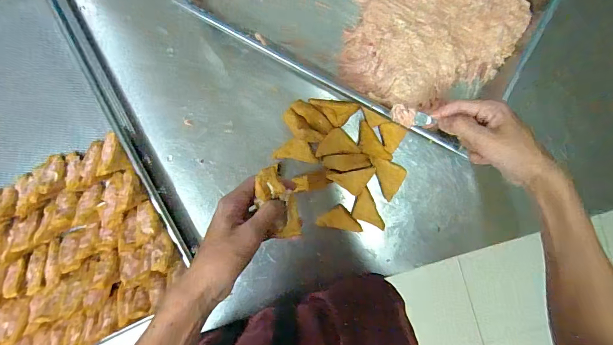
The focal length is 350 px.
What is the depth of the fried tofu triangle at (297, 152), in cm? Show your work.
Endpoints: (272, 154), (317, 159)
Actual size ≈ 7.4 cm
Size in pixels = √((317 - 272)² + (159 - 154)²) = 45 px
Depth = focal length × actual size / size in pixels = 350 × 7.4 / 45 = 57.6 cm
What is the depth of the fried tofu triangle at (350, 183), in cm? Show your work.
Endpoints: (327, 177), (374, 172)
Actual size ≈ 7.8 cm
Size in pixels = √((374 - 327)² + (177 - 172)²) = 47 px
Depth = focal length × actual size / size in pixels = 350 × 7.8 / 47 = 58.1 cm
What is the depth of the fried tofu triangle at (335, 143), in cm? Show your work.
Endpoints: (315, 156), (360, 150)
Actual size ≈ 7.5 cm
Size in pixels = √((360 - 315)² + (156 - 150)²) = 45 px
Depth = focal length × actual size / size in pixels = 350 × 7.5 / 45 = 58.3 cm
